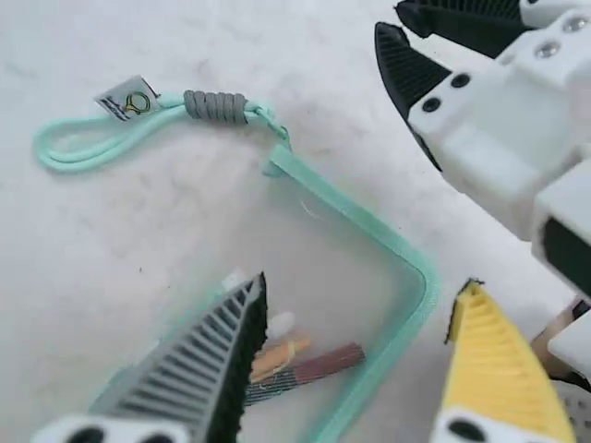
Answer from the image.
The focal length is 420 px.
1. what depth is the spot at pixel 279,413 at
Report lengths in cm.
approx. 25.2 centimetres
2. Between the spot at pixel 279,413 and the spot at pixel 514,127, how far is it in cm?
approx. 20.9 centimetres
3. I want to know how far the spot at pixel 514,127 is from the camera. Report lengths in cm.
approx. 11.4 centimetres
